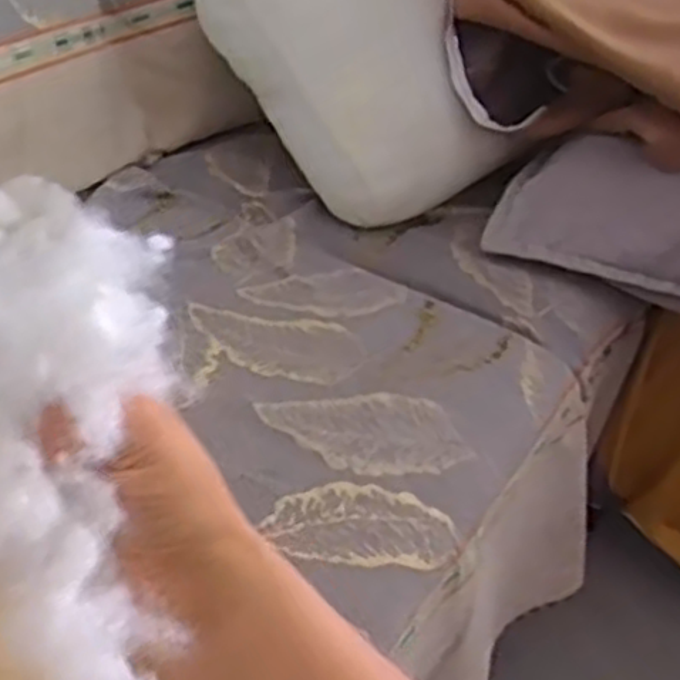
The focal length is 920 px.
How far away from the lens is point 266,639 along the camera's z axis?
317 mm

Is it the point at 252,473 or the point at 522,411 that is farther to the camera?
the point at 522,411

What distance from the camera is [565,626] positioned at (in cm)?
120.9

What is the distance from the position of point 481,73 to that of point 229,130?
13.97 inches

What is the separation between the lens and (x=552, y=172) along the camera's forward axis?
1.050 metres

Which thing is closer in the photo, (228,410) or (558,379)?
(228,410)

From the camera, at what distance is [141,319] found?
281 mm

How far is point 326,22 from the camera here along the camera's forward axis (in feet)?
3.313

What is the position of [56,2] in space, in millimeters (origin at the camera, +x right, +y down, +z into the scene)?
(-319, -380, 1006)

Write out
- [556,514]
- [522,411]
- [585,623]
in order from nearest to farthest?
[522,411] < [556,514] < [585,623]

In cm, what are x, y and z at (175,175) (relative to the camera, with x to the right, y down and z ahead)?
(-21.1, -21.1, 116.5)

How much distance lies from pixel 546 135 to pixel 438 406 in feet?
1.468

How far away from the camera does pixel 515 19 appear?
1.039 meters

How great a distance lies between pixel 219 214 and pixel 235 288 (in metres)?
0.143

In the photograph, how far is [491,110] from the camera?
108.2 centimetres

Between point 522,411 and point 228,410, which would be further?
point 522,411

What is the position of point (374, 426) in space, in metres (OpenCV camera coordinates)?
(0.029, 0.074, 0.805)

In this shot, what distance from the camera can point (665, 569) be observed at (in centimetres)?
131.1

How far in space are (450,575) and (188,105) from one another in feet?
2.380

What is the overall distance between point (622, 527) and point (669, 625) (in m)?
0.136

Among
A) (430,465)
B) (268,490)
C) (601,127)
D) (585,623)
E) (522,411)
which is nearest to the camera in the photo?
(268,490)

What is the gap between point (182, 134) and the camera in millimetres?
1192

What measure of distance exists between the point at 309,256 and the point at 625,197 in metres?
0.348
